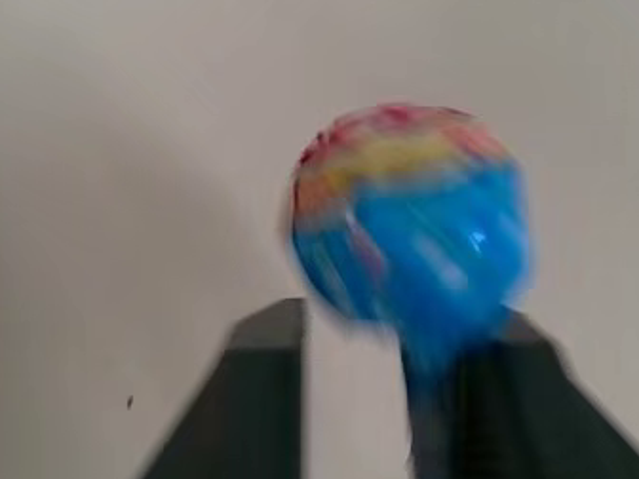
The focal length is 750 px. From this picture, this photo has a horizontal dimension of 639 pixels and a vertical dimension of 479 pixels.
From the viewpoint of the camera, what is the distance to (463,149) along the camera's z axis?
0.276ft

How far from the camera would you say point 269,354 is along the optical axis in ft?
0.263

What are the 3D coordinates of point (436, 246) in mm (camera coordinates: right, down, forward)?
(12, 1, 77)

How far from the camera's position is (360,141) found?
86 mm

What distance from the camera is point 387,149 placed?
0.275 feet

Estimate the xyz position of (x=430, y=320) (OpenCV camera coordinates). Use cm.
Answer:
(1.2, 0.9, 7.8)

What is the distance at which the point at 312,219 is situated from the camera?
0.274ft

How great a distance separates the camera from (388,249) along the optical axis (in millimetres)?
78

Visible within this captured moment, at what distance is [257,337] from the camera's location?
84mm

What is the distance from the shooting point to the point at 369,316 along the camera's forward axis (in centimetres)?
8.1

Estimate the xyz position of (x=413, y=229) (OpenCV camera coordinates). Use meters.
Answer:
(0.010, -0.001, 0.078)

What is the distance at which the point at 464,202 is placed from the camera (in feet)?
0.261
